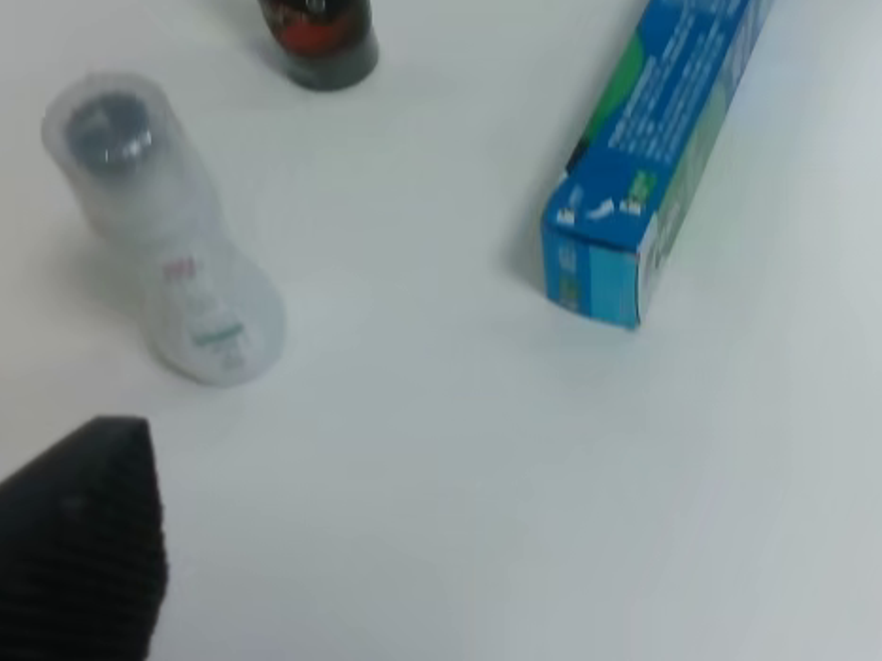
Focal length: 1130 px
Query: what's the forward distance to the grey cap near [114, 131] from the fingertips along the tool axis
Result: Around 9.0 inches.
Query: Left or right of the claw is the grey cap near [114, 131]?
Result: Left.
